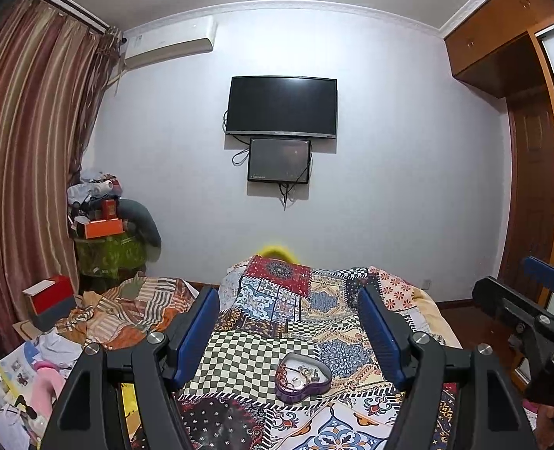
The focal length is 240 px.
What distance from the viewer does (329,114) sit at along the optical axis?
1409 mm

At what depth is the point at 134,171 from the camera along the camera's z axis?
1617 mm

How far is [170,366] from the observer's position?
0.073 metres

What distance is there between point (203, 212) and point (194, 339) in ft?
5.332

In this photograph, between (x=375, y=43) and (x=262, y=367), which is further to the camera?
(x=375, y=43)

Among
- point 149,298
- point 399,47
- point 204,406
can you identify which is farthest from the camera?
point 399,47

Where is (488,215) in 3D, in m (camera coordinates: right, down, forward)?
(1.822, -0.096, 1.457)

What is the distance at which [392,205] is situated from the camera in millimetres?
1530

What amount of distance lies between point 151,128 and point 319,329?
1792 millimetres

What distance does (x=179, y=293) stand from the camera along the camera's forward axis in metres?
1.032

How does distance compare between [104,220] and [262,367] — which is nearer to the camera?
[262,367]

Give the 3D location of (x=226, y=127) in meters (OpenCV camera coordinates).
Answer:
(-0.340, -0.645, 1.468)

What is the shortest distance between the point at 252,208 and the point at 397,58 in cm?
161.9

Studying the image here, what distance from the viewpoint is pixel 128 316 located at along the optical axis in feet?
2.644

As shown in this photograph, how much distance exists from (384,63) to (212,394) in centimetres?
204.4

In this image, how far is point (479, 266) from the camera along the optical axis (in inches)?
60.50

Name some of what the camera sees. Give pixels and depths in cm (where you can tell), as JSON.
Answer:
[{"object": "wooden wardrobe", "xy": [537, 195]}, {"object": "patchwork quilt", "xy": [319, 323]}, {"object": "TV", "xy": [283, 107], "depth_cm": 142.2}, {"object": "purple heart-shaped tin", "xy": [302, 379], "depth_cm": 34.9}]

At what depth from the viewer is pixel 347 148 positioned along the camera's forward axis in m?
1.495
